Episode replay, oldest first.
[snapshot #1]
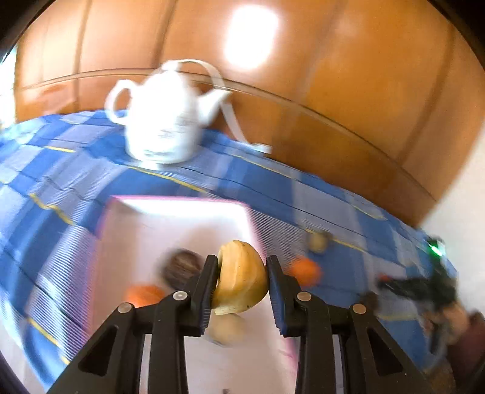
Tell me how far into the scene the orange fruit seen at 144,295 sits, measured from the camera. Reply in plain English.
The depth at the orange fruit seen at 144,295 is 14.0 cm.
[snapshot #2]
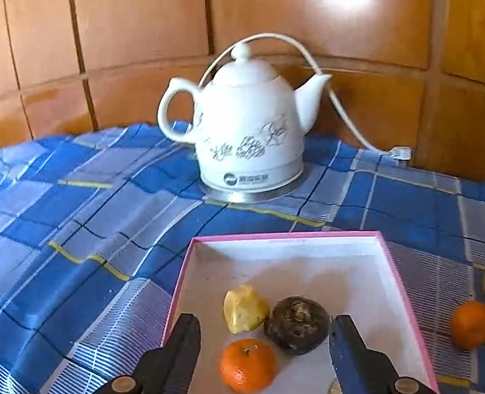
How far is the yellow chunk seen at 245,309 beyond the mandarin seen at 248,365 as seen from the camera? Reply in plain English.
Subtracting the depth of the mandarin seen at 248,365 from that of the yellow chunk seen at 245,309 gives 4.4 cm.
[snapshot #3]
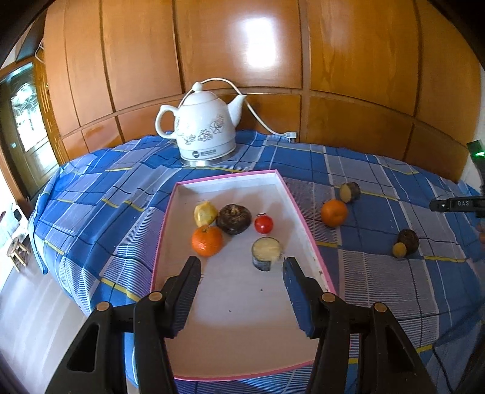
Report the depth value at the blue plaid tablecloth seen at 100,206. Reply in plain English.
The range from the camera to the blue plaid tablecloth seen at 100,206 is 32.9 cm.
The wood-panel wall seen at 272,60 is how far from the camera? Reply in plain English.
From the viewpoint of this photo, the wood-panel wall seen at 272,60 is 39.0 cm away.
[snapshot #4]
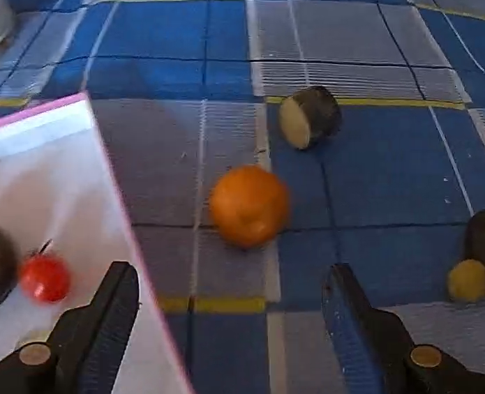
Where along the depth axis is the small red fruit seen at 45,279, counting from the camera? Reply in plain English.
The small red fruit seen at 45,279 sits 19.1 cm from the camera.
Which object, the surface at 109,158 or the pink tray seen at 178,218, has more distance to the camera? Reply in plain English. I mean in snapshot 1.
From the camera's viewpoint, the farther of the surface at 109,158 and the pink tray seen at 178,218 is the surface at 109,158.
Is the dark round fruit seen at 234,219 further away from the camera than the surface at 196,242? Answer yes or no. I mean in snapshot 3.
yes
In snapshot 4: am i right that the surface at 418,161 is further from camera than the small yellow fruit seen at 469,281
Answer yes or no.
yes
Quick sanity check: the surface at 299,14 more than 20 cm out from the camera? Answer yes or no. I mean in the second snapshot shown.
yes
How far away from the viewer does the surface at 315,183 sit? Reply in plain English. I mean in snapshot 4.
The picture puts the surface at 315,183 at a depth of 26.4 cm.
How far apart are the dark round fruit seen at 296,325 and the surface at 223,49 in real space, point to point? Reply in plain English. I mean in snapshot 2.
The distance of the dark round fruit seen at 296,325 from the surface at 223,49 is about 50.7 cm.
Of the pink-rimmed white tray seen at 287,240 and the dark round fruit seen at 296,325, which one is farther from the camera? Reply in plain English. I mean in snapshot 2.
Comparing the dark round fruit seen at 296,325 with the pink-rimmed white tray seen at 287,240, the object at greater depth is the pink-rimmed white tray.
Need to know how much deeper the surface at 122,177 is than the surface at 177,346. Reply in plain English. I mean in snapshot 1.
From the viewpoint, the surface at 122,177 is farther than the surface at 177,346 by approximately 23.0 cm.
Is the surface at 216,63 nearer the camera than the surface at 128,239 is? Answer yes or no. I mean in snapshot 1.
no
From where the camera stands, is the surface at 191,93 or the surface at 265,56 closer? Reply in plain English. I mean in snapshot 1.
For the surface at 191,93 versus the surface at 265,56, closer to the camera is the surface at 191,93.
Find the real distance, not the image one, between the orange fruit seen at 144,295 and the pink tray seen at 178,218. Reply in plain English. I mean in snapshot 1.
The segment joining the orange fruit seen at 144,295 and the pink tray seen at 178,218 has a length of 13.1 cm.
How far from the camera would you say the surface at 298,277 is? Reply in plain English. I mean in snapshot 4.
The range from the camera to the surface at 298,277 is 22.4 cm.
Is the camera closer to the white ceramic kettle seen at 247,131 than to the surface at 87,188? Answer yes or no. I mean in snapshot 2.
yes
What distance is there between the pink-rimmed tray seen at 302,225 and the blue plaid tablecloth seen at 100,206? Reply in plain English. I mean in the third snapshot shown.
Taking depth into account, the pink-rimmed tray seen at 302,225 and the blue plaid tablecloth seen at 100,206 are 40.4 cm apart.
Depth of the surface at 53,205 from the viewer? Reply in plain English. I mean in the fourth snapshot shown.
The depth at the surface at 53,205 is 24.1 cm.
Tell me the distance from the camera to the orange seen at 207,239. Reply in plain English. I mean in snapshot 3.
From the lens, the orange seen at 207,239 is about 21.9 cm away.
